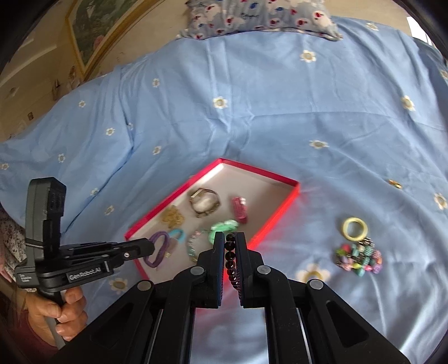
What distance is the blue flowered bedsheet located at (280, 111) from the camera at?
Options: 44.3 centimetres | 74.8 centimetres | 26.2 centimetres

44.3 centimetres

What's the camera depth reading for pixel (243, 269)?
Options: 8.0 centimetres | 4.1 centimetres

8.0 centimetres

how far away is pixel (223, 338) from the camera in this shot
Options: 14.6 centimetres | 30.8 centimetres

14.6 centimetres

From where the camera stands, is pixel (256, 201) or pixel (173, 295) closer?
Options: pixel (256, 201) | pixel (173, 295)

pixel (173, 295)

How far is the blue flowered bedsheet located at (280, 111) from pixel (256, 201)?
Options: 29.8 centimetres | 49.0 centimetres

29.8 centimetres

How far from the camera would you say pixel (219, 137) is?
Options: 107.8 centimetres | 220.6 centimetres | 52.7 centimetres

52.7 centimetres

